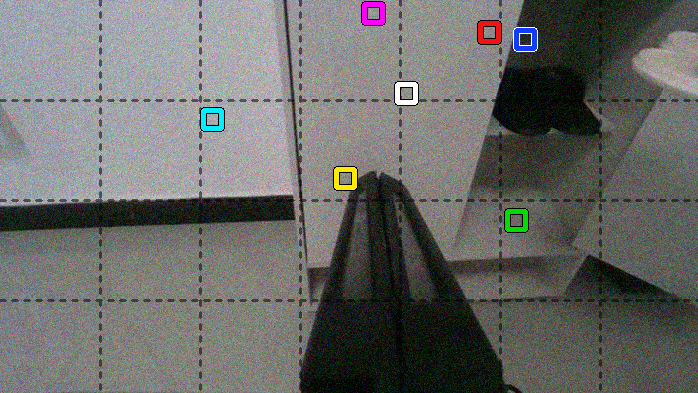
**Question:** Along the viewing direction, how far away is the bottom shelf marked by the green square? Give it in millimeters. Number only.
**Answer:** 682

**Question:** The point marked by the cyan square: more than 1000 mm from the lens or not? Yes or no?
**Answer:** No

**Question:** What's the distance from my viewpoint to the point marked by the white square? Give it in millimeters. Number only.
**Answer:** 412

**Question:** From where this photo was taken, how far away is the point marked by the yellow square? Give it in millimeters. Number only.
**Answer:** 472

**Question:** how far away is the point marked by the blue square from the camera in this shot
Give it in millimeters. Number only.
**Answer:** 649

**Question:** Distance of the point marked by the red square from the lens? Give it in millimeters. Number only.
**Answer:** 381

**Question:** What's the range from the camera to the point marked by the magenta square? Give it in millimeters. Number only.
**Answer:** 354

